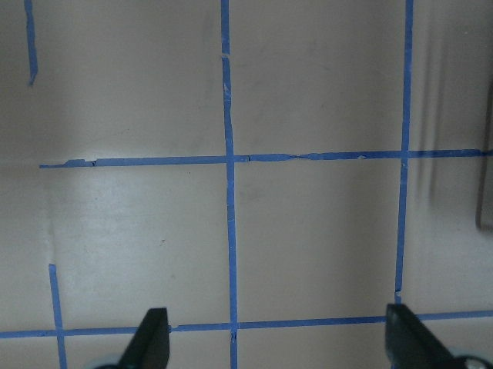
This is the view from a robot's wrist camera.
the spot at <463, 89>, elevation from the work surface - 0.000 metres
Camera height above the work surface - 0.475 metres
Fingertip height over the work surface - 0.326 metres
